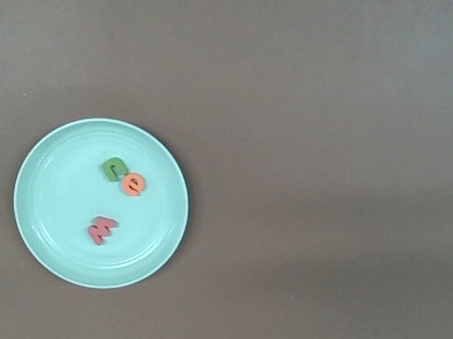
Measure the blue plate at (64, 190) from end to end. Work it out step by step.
True size ≈ 19.7 cm
Edge pixels: (14, 203), (187, 203)
Size in pixels = 187 − 14 = 173 px
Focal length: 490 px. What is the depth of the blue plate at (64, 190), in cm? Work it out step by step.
Distance from the camera = focal length × true size / size in pixels = 490 × 19.7 / 173 = 55.8 cm
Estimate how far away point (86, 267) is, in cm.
58.7
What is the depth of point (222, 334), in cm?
61.8
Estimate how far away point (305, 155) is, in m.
0.564
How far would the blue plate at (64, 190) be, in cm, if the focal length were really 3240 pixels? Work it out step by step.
Distance from the camera = focal length × true size / size in pixels = 3240 × 19.7 / 173 = 368.9 cm
